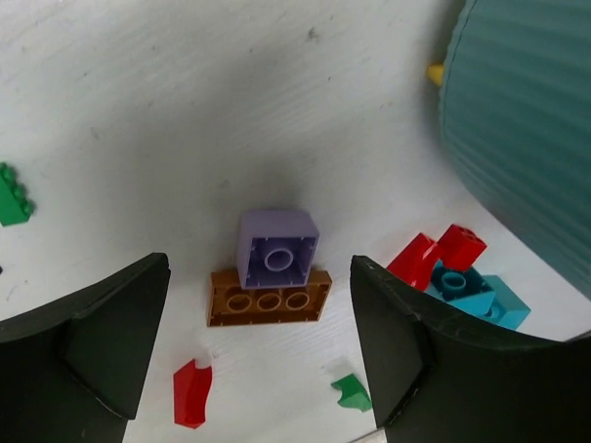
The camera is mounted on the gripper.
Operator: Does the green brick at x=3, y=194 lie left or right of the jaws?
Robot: Left.
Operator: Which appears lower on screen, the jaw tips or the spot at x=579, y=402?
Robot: The spot at x=579, y=402.
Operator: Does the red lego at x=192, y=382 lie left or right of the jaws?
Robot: Left.
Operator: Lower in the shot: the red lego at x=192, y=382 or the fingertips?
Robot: The red lego at x=192, y=382.
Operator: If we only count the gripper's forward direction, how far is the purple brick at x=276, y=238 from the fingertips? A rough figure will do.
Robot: 2 cm.
